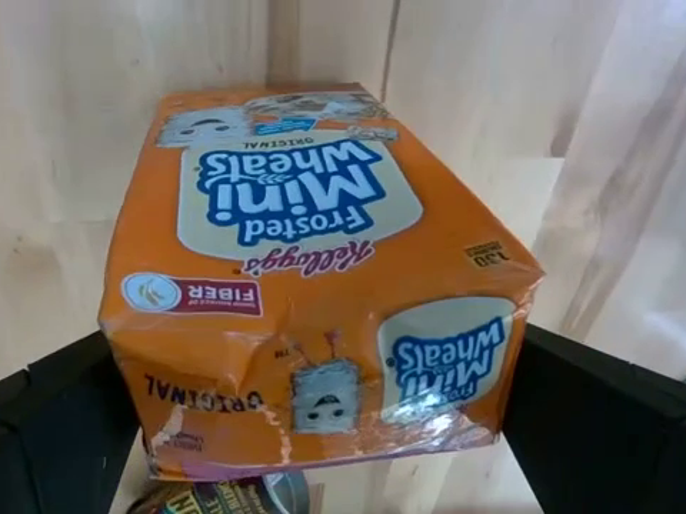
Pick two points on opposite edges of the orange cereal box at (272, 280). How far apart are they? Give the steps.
Real size ≈ 6.9 cm
Endpoints: (105, 292), (536, 262)
Apparent size = √((536 - 105)² + (292 - 262)²) = 432 px
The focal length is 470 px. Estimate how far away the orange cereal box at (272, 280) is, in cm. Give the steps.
Distance = focal length × real size / apparent size = 470 × 6.9 / 432 = 7.5 cm
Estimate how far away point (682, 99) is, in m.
0.19
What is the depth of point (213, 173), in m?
0.10
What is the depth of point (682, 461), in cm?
5.8
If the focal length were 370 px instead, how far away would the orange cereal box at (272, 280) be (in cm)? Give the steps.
Distance = focal length × real size / apparent size = 370 × 6.9 / 432 = 5.9 cm
